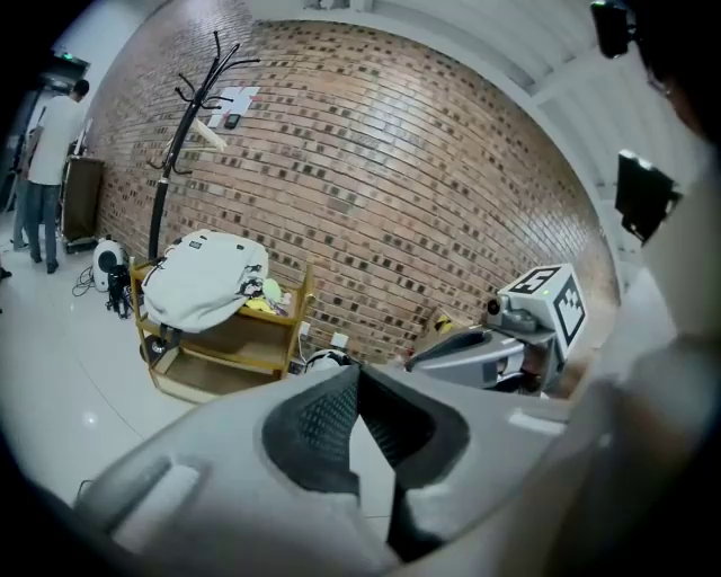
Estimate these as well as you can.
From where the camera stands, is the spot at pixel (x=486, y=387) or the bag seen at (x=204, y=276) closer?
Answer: the spot at pixel (x=486, y=387)
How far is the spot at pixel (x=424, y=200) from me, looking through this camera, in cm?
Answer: approximately 80.4 centimetres
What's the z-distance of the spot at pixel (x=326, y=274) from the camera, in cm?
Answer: approximately 89.7 centimetres
